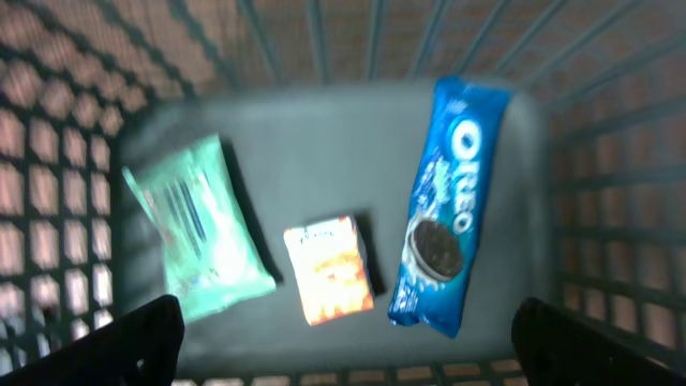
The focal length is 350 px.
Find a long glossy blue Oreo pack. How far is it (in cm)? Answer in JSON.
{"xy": [448, 204], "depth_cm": 27.5}
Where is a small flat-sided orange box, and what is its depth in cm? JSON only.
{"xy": [329, 267], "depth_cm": 26.2}
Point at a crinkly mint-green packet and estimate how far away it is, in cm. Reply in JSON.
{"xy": [198, 232], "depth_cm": 26.9}
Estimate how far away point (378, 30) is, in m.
0.217
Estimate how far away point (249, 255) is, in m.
0.270
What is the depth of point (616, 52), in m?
0.208
